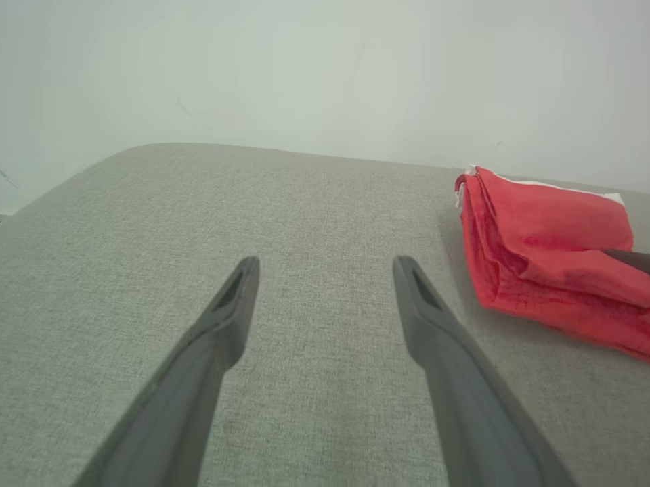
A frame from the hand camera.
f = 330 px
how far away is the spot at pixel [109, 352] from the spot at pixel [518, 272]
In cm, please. 25.3 centimetres
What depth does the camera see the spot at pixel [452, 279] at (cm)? 24.9 centimetres
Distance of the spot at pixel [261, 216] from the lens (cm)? 30.2 centimetres
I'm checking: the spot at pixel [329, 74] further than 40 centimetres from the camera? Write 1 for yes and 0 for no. 1
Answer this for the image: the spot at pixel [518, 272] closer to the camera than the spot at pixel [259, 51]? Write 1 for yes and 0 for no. 1
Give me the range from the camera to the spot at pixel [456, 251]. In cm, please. 27.6 centimetres
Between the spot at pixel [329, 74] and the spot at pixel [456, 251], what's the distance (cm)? 42.7 centimetres
